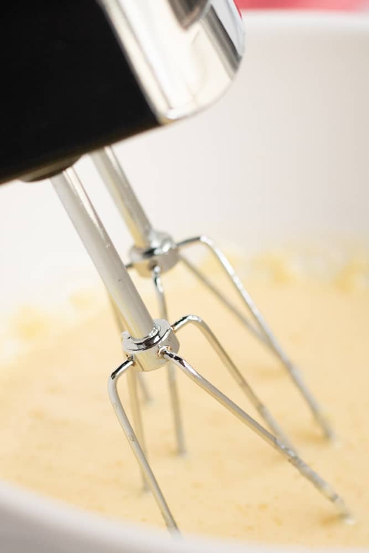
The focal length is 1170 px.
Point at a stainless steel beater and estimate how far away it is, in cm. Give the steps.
Position in the image: (159, 345)
Edge pixels: (51, 179), (347, 519)
Size in the image = √((347 - 51)² + (519 - 179)²) = 451 px
True size ≈ 12.8 cm
Depth = focal length × true size / size in the image = 1170 × 12.8 / 451 = 33.2 cm
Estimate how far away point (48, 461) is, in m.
0.46
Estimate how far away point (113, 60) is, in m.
0.28
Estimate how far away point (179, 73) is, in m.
0.29
